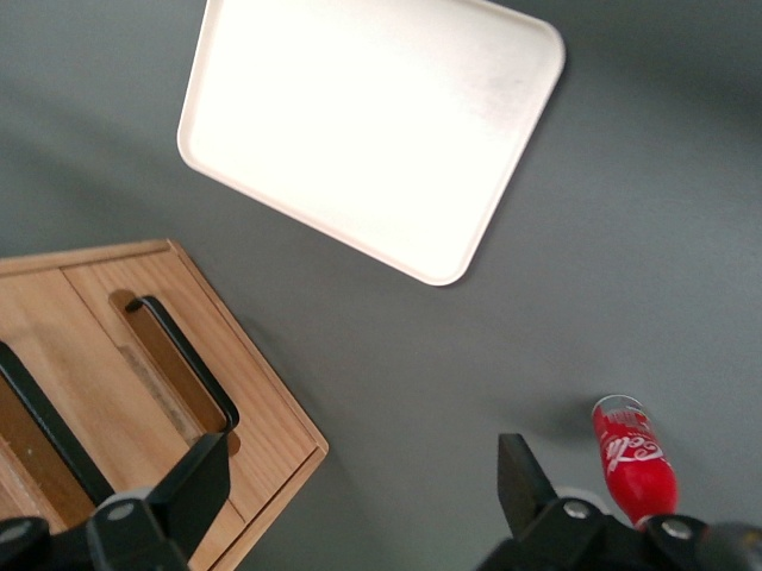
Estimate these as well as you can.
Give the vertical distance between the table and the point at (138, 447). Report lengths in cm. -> Relative to the table, the height of the point at (138, 447) is 21.0 centimetres.
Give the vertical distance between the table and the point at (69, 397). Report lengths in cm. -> The point at (69, 397) is 23.0 centimetres above the table.
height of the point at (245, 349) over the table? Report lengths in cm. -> Measured up from the table, the point at (245, 349) is at 1.8 centimetres.
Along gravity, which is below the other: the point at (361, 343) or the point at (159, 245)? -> The one that's lower is the point at (361, 343).
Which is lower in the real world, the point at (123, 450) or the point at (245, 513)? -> The one that's lower is the point at (245, 513).
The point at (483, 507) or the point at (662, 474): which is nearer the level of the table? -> The one that's lower is the point at (483, 507).
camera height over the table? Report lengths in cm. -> The camera is 48.1 centimetres above the table.
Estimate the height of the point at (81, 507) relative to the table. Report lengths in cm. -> Measured up from the table, the point at (81, 507) is at 27.7 centimetres.
